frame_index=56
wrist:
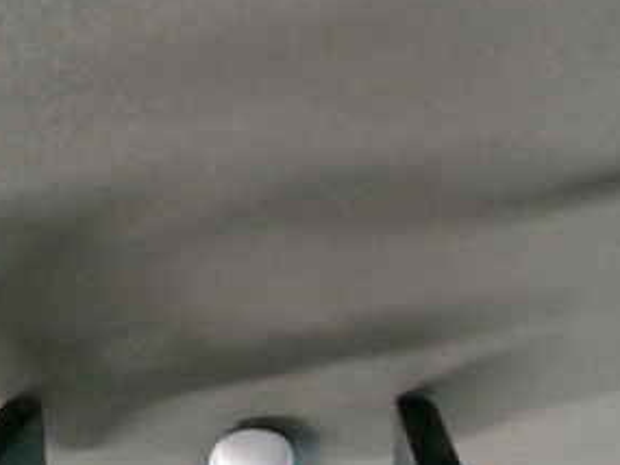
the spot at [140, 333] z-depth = 13.0 centimetres
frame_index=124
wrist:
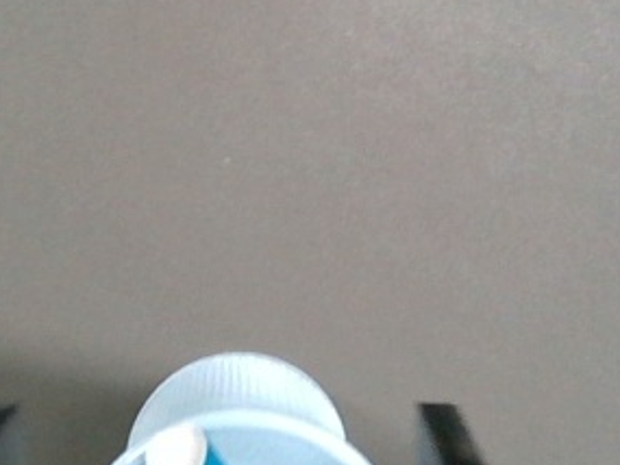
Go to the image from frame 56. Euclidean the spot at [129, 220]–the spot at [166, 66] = 2.7 centimetres
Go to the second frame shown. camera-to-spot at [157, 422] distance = 29.7 centimetres
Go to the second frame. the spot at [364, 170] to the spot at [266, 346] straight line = 7.5 centimetres
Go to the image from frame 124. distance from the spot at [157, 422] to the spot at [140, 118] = 10.9 centimetres
